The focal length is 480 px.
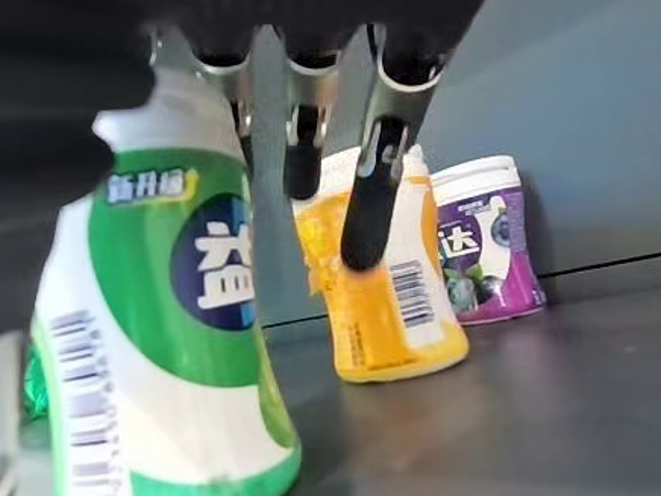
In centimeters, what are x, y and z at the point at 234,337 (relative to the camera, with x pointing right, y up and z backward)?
(-2.4, -2.2, -11.5)

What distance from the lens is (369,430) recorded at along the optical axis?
0.144m

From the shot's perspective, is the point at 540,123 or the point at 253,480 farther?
the point at 540,123

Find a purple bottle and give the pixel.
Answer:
[487, 241]

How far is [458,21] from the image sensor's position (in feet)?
0.259

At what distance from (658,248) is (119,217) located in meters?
0.327

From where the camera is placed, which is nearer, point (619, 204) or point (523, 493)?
point (523, 493)

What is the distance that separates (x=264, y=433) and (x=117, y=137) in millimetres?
79

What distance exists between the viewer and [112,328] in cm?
10.2

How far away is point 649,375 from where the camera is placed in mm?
151

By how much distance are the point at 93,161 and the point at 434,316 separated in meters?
0.169

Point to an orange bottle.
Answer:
(388,279)

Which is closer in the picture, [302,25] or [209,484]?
[302,25]

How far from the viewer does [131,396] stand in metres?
0.101

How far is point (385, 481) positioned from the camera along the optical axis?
106mm

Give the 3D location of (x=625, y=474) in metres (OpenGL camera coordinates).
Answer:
(0.055, -0.043, -0.097)

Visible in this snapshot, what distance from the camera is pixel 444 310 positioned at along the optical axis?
0.210 meters

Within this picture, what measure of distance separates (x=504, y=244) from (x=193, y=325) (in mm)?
251

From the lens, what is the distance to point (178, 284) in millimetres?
109
